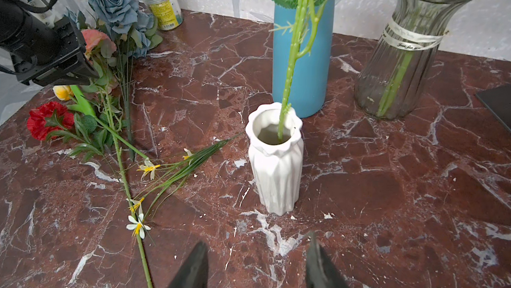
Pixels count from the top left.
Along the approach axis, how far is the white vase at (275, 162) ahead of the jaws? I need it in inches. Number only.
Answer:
4.5
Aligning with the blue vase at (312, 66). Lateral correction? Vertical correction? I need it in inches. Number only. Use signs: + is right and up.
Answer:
[3.1, 0.1]
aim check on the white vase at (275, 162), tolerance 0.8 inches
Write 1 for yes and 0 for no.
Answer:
0
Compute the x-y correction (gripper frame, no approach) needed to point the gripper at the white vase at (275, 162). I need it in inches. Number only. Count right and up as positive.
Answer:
[0.7, -1.6]
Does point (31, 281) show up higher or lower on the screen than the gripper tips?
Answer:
lower
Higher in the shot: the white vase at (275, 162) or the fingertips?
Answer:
the white vase at (275, 162)
